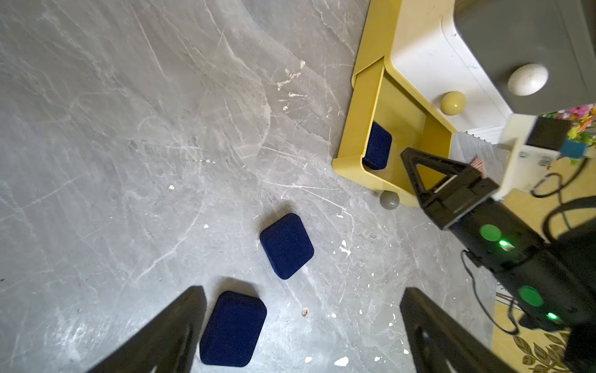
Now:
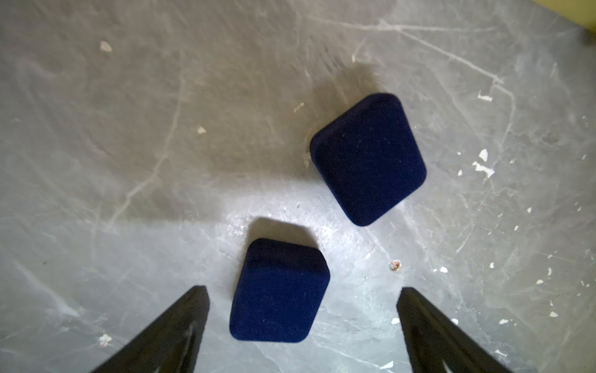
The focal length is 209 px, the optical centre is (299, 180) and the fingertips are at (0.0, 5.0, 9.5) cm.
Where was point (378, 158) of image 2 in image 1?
[292, 243]
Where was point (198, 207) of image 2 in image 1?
[193, 270]
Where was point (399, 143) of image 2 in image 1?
[300, 236]
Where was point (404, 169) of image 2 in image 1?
[303, 249]
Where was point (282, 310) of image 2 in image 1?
[236, 336]
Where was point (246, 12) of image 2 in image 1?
[237, 178]
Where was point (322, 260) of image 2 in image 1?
[262, 303]
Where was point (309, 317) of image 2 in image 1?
[252, 342]
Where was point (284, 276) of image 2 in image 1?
[241, 311]
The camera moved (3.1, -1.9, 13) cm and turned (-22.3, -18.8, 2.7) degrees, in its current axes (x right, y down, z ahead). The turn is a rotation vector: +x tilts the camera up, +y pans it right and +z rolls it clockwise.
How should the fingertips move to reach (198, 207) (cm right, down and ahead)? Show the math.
In image 1: (193, 270)
Lens distortion: small
Corrected for the turn = (193, 270) rotated by (22.3, 18.8, -2.7) degrees = (277, 182)
Parallax in x = 277 - 198 = 79 px
Pixels from centre = 277 - 299 = -22 px
Depth = (focal length × move right - pixels from centre × move ahead) / parallax = (209 × 3.1 - (-22) × 13) / 79 = (647.9 - (-286)) / 79 = 933.9 / 79 = 11.8 cm
Right of the camera ≈ -5.8 cm
Down from the camera ≈ 1.4 cm
Offset = (right, down, depth) - fingertips = (-5.8, 1.4, 11.8) - (0.0, 5.0, 9.5) = (-5.8, -3.6, 2.3) cm
Would the fingertips close on that exact spot? no
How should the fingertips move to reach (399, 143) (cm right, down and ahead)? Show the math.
In image 1: (300, 236)
Lens distortion: small
Corrected for the turn = (300, 236) rotated by (22.3, 18.8, -2.7) degrees = (372, 152)
Parallax in x = 372 - 399 = -27 px
Pixels from centre = 372 - 299 = 73 px
Depth = (focal length × move right - pixels from centre × move ahead) / parallax = (209 × 3.1 - 73 × 13) / (-27) = (647.9 - 949) / (-27) = -301.1 / (-27) = 11.2 cm
Right of the camera = (x - centre x) × depth / focal length = (399 - 299) × 11.2 / 209 = 5.4 cm
Down from the camera = (y - centre y) × depth / focal length = (143 - 180) × 11.2 / 209 = -2.0 cm
Offset = (right, down, depth) - fingertips = (5.4, -2.0, 11.2) - (0.0, 5.0, 9.5) = (5.4, -7.0, 1.7) cm
Would the fingertips close on that exact spot? no
